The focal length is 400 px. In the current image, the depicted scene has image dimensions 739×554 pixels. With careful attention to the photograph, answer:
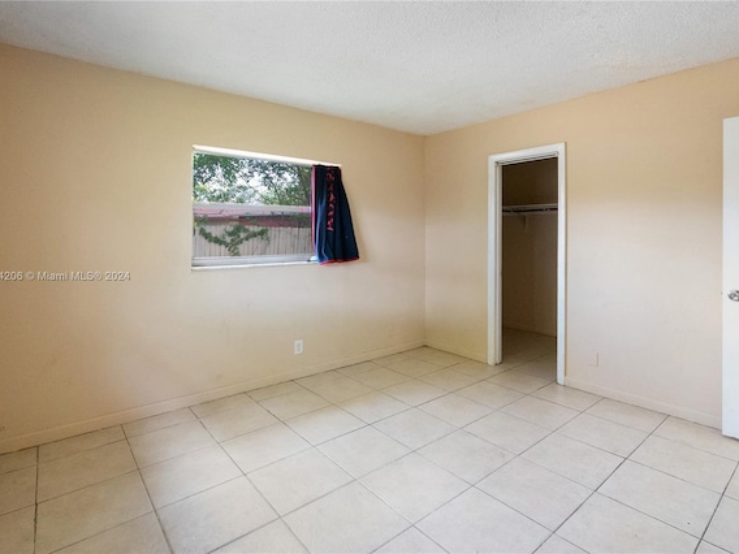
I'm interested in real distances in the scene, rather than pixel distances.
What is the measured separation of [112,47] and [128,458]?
95.0 inches

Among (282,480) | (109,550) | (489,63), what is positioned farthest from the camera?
(489,63)

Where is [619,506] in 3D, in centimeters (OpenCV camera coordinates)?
(118, 108, 187)

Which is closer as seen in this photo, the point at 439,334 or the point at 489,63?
the point at 489,63

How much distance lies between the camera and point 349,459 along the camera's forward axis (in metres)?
2.33

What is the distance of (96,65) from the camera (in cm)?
265

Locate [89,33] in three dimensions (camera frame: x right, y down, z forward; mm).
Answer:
(-1540, -1342, 2261)

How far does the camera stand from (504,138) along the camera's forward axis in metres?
3.77

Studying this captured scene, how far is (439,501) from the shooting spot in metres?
1.94

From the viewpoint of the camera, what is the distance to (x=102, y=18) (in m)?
2.12

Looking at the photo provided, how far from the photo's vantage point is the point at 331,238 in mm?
3775

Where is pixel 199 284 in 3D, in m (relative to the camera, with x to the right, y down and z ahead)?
(-1.30, 0.06, 3.13)

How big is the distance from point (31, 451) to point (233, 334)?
1372mm

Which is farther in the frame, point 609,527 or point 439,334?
point 439,334

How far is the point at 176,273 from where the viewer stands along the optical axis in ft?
9.91

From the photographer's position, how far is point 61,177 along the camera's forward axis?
2572 millimetres

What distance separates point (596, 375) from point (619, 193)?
57.5 inches

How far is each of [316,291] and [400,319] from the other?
1.13 m

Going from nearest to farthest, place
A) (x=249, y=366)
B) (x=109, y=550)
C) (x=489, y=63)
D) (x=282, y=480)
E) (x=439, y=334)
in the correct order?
(x=109, y=550) < (x=282, y=480) < (x=489, y=63) < (x=249, y=366) < (x=439, y=334)

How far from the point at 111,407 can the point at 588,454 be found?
308cm

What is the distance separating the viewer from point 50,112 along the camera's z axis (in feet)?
8.30

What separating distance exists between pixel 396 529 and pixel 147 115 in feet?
9.80

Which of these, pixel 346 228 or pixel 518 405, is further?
pixel 346 228
